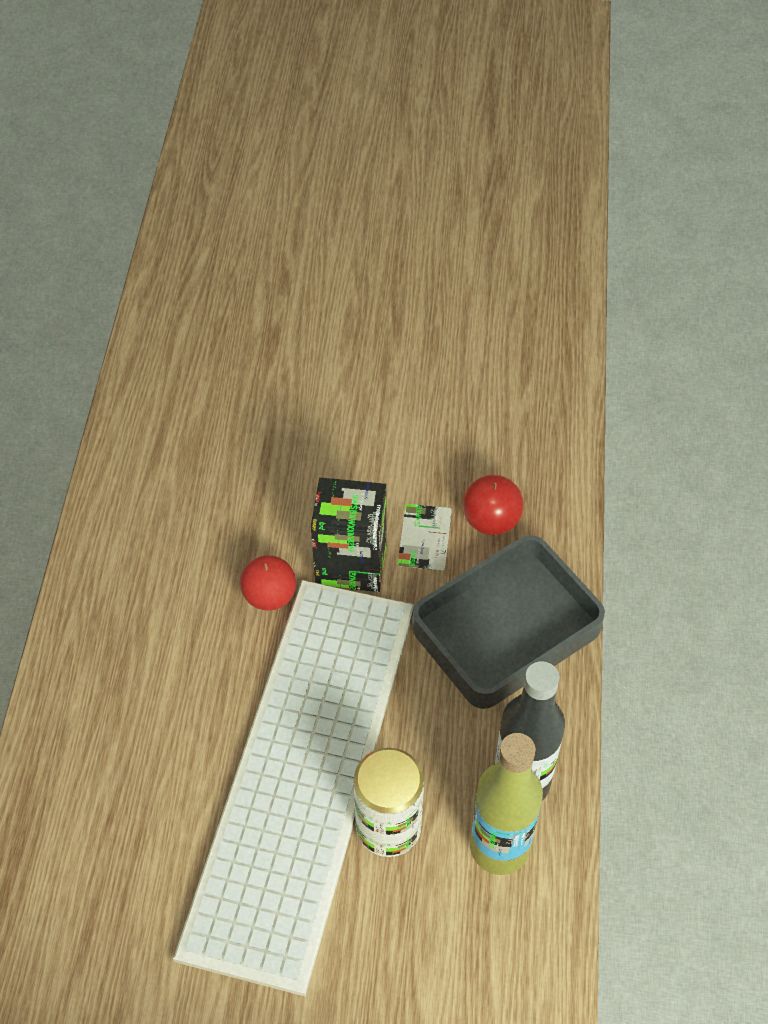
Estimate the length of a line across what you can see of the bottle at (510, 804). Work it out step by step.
Physical size ≈ 5.8 cm
Edges: (476, 798), (539, 809)
Size in pixels = sqrt((539 - 476)^2 + (809 - 798)^2) = 64 px
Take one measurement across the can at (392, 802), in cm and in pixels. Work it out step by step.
Physical size ≈ 6.3 cm
Edges: (355, 802), (422, 802)
Size in pixels = 422 - 355 = 67 px
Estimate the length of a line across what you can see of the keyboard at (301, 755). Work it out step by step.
Physical size ≈ 43.3 cm
Edges: (239, 978), (348, 590)
Size in pixels = sqrt((348 - 239)^2 + (978 - 590)^2) = 403 px
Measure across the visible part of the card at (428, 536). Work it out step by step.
Physical size ≈ 5.3 cm
Edges: (402, 534), (447, 539)
Size in pixels = sqrt((447 - 402)^2 + (539 - 534)^2) = 45 px
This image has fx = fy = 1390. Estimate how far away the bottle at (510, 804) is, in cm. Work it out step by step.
Distance from the camera = focal length * physical size / size in pixels = 1390 * 5.8 / 64 = 126.0 cm
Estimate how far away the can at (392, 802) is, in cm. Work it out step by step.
Distance from the camera = focal length * physical size / size in pixels = 1390 * 6.3 / 67 = 130.7 cm
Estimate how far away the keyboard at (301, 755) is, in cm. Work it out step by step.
Distance from the camera = focal length * physical size / size in pixels = 1390 * 43.3 / 403 = 149.3 cm
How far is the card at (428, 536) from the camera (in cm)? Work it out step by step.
Distance from the camera = focal length * physical size / size in pixels = 1390 * 5.3 / 45 = 163.7 cm
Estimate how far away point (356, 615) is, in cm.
152.5
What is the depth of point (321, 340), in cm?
177.0
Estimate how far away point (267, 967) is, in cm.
131.1
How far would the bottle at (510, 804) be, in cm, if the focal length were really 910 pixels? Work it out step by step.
Distance from the camera = focal length * physical size / size in pixels = 910 * 5.8 / 64 = 82.5 cm
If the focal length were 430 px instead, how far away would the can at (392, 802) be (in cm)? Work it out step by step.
Distance from the camera = focal length * physical size / size in pixels = 430 * 6.3 / 67 = 40.4 cm
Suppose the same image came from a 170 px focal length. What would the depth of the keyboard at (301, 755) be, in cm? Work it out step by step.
Distance from the camera = focal length * physical size / size in pixels = 170 * 43.3 / 403 = 18.3 cm
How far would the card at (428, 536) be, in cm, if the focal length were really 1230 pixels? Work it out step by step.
Distance from the camera = focal length * physical size / size in pixels = 1230 * 5.3 / 45 = 144.9 cm
